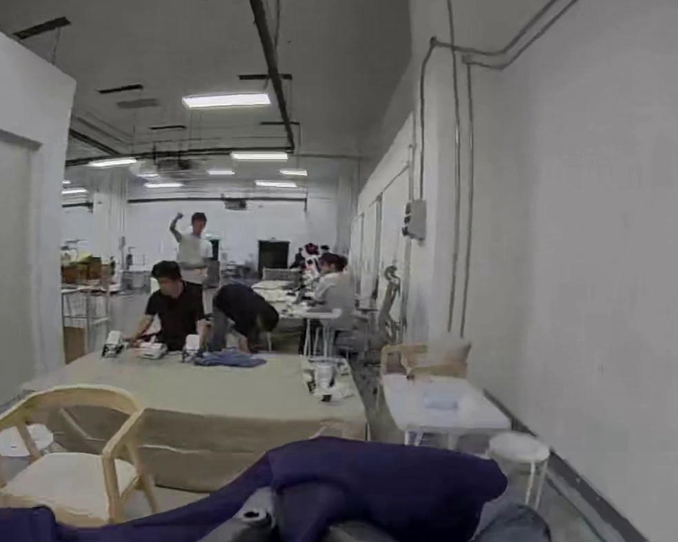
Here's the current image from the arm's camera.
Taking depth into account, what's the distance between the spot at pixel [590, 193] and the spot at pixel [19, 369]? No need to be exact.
Looks like 474 centimetres.
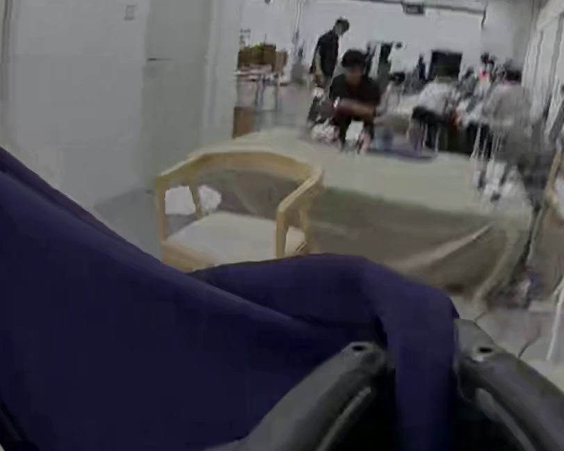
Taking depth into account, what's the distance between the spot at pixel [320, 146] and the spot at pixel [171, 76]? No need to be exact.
Looks like 148 centimetres.
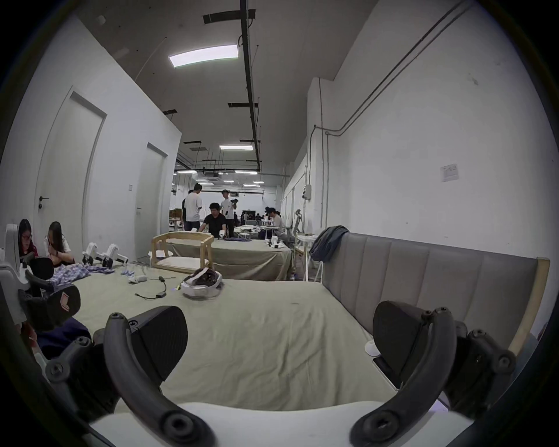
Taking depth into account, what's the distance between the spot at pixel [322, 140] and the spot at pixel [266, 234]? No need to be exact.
Looks like 287 centimetres.
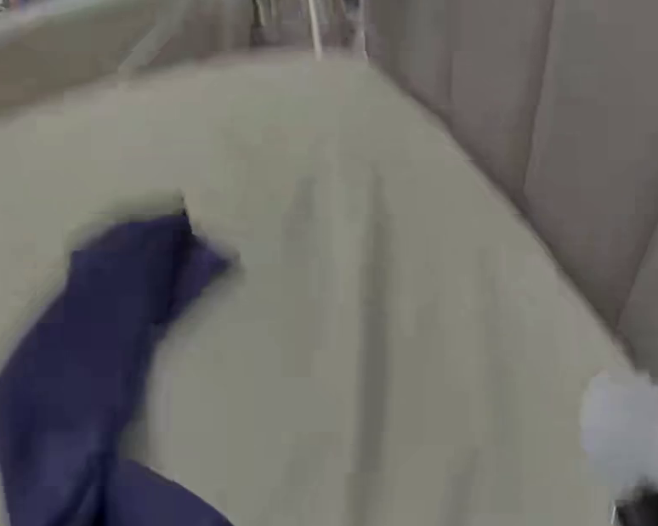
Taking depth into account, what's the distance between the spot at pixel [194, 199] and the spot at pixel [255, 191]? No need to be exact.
Looks like 7 centimetres.
